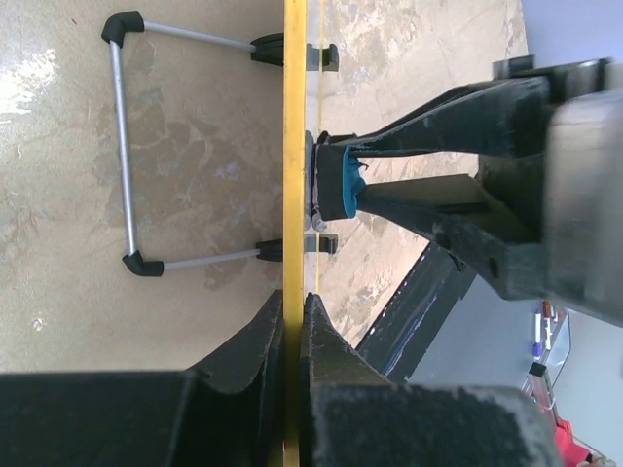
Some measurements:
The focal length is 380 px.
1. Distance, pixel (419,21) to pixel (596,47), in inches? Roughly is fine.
15 inches
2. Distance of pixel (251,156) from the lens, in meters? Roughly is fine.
0.29 meters
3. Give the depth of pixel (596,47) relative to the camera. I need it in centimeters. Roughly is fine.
58 centimeters
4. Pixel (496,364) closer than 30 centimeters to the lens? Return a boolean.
False
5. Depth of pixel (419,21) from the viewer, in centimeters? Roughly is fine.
40 centimeters
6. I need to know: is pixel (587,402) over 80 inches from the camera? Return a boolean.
False
